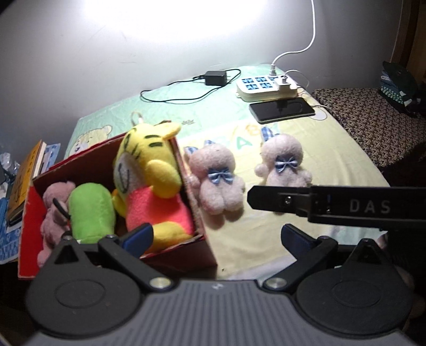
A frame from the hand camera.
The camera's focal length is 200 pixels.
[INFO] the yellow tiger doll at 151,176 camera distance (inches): 7.6
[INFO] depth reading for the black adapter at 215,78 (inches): 21.9
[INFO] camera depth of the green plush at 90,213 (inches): 8.7
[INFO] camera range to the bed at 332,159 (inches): 14.7
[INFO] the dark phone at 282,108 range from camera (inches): 18.5
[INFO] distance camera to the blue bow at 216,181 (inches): 12.2
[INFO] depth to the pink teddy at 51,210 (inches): 8.8
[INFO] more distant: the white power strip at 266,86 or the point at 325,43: point at 325,43
